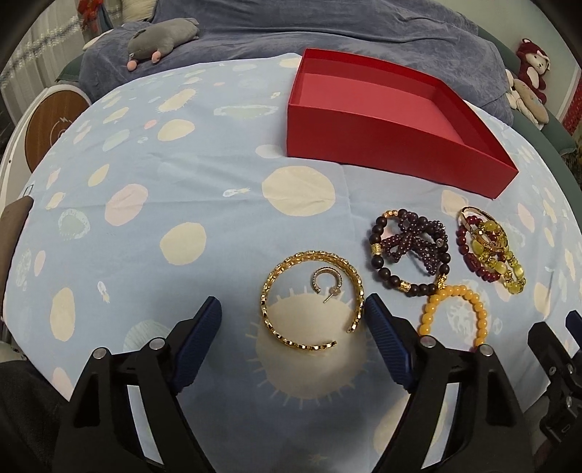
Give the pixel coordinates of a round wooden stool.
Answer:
[55,124]

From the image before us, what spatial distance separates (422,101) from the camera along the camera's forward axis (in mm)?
281

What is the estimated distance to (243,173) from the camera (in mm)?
171

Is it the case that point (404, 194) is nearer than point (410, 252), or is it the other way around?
point (410, 252)

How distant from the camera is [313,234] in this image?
145 mm

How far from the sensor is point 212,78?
29.6 cm

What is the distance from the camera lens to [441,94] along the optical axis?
0.258 m

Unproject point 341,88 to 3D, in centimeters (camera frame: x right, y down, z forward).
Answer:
(7.3, -21.4, 26.9)

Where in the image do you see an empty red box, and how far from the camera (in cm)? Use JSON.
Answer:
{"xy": [382, 138], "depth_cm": 15.0}

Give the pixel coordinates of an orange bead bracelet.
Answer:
(455, 309)

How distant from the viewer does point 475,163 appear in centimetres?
14.4

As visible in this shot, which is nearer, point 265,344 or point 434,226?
point 265,344

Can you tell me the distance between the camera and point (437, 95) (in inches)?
10.63

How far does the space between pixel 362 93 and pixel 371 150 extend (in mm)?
177

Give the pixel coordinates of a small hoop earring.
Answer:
[327,282]

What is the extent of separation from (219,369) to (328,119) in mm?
174

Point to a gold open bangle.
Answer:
[291, 338]

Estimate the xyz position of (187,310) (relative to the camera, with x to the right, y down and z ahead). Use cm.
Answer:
(-6.1, 4.4, 11.6)

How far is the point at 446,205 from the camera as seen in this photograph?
0.164 meters

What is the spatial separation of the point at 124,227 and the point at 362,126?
19.9 cm

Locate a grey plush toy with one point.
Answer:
[164,38]

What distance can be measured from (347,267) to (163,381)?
111mm

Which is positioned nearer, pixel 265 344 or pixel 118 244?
pixel 265 344
